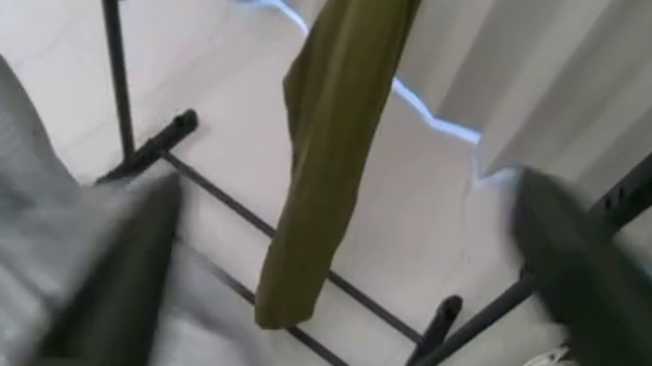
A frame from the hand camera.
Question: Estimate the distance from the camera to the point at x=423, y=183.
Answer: 1.36 m

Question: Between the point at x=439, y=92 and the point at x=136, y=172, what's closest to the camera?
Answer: the point at x=136, y=172

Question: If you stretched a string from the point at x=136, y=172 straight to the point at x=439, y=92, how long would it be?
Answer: 0.75 m

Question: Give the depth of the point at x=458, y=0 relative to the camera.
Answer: 1.25 m

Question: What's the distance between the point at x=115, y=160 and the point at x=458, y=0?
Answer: 0.83 m

